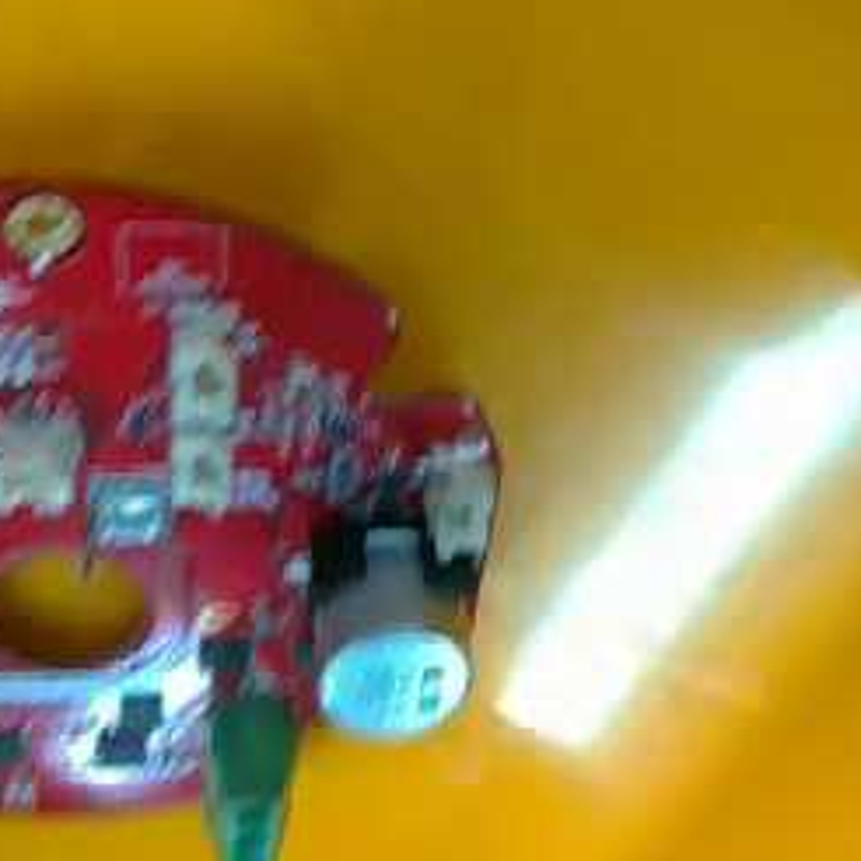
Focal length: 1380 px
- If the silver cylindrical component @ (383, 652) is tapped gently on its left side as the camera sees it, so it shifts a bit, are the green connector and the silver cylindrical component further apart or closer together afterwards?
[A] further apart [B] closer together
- A
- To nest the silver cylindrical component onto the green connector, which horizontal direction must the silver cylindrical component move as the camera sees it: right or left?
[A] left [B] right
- A
